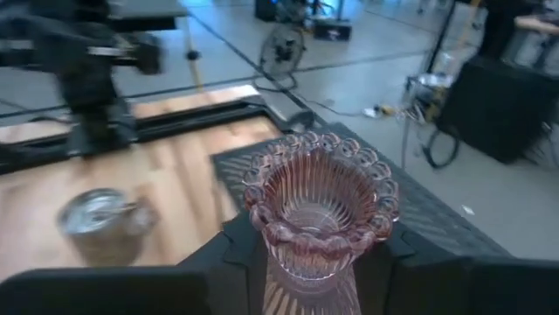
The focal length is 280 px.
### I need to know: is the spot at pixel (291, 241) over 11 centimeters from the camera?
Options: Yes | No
No

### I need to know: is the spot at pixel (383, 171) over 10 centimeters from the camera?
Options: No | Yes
No

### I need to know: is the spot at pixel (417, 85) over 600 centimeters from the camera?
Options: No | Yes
No

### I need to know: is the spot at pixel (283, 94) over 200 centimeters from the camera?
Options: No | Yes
Yes

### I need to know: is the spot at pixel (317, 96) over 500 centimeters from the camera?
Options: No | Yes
No

